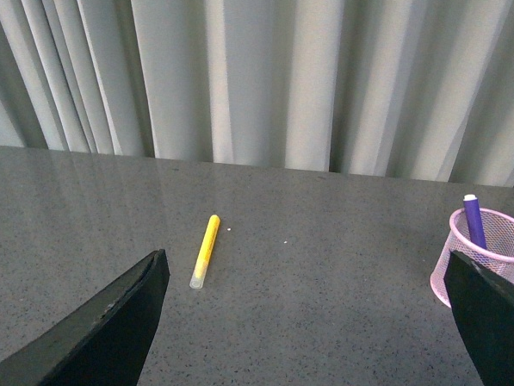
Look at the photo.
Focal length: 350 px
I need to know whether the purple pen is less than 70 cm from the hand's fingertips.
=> yes
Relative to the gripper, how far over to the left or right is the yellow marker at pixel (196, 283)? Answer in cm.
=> Looks like 9.9 cm to the left.
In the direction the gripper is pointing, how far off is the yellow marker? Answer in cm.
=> The yellow marker is 22.5 cm ahead.
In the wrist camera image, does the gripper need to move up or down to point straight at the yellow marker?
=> Down.
